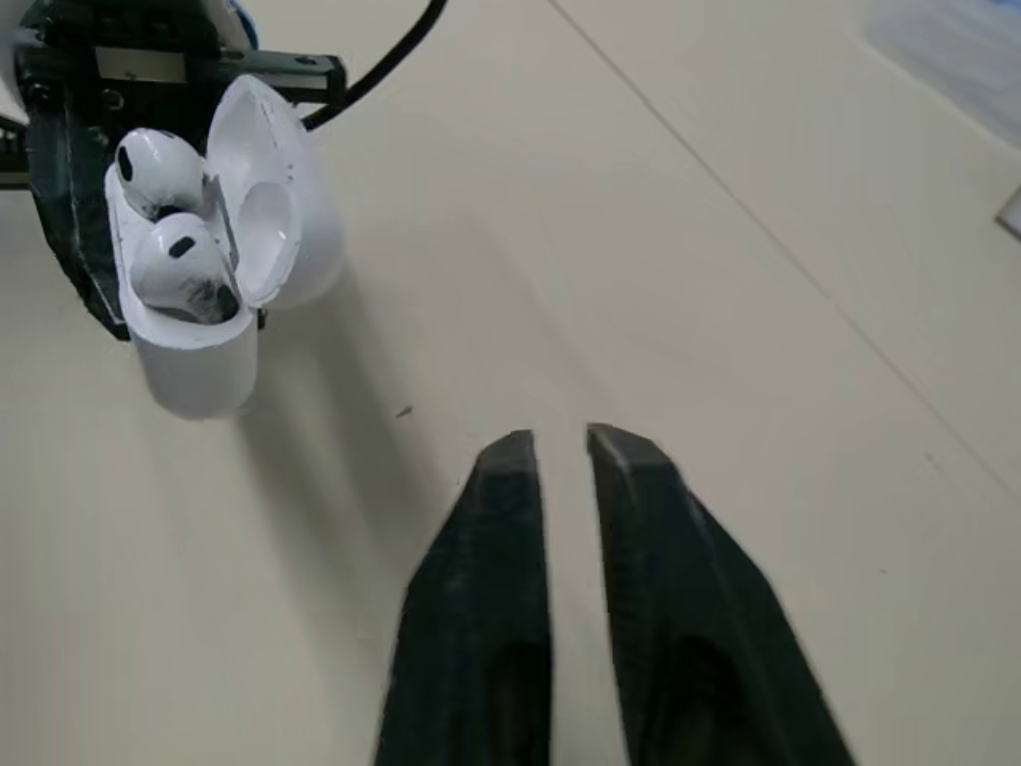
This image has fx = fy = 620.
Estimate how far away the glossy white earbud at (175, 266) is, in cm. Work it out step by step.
Actual size ≈ 1.8 cm
Edge pixels: (153, 231), (211, 325)
Apparent size = √((211 - 153)² + (325 - 231)²) = 110 px
Depth = focal length · actual size / apparent size = 620 · 1.8 / 110 = 10.1 cm
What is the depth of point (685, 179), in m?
0.376
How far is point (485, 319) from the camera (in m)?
0.290
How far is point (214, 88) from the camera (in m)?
0.163
